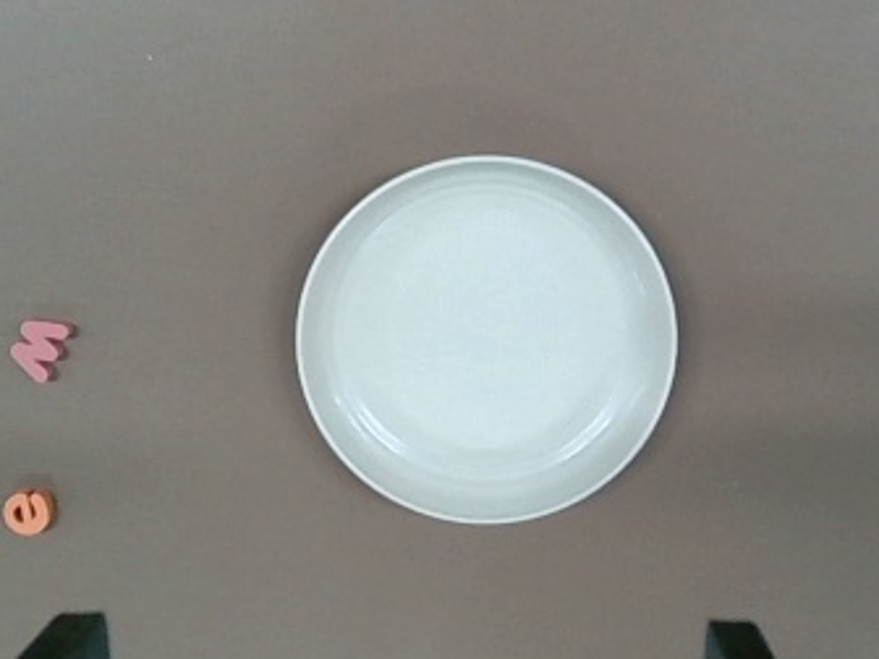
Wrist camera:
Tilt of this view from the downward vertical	14 degrees
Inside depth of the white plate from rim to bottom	16 millimetres
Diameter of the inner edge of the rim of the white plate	186 millimetres
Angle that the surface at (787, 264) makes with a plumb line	90 degrees
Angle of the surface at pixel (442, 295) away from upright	88 degrees
